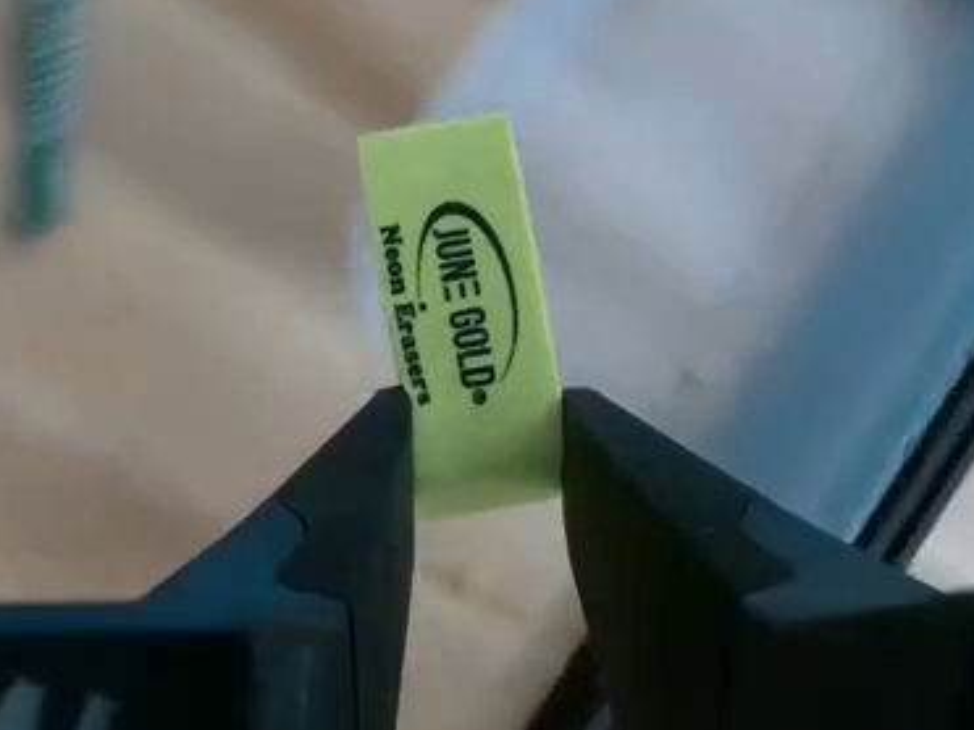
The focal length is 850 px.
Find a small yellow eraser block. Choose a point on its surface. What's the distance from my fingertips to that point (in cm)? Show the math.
Where the fingertips would meet: at (497, 427), depth: about 10.9 cm
Small yellow eraser block: at (460, 305), depth: about 10.3 cm
Forward = object depth - fingertip depth = 10.3 - 10.9 = -0.6 cm
Right of the fingertips: about -0.5 cm
Down from the fingertips: about -1.6 cm
Distance = sqrt(forward^2 + right^2 + down^2) = sqrt((-0.6)^2 + (-0.5)^2 + (-1.6)^2) = 1.8 cm
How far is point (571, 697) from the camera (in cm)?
24.8
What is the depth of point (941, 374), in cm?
25.4
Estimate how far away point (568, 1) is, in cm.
21.6
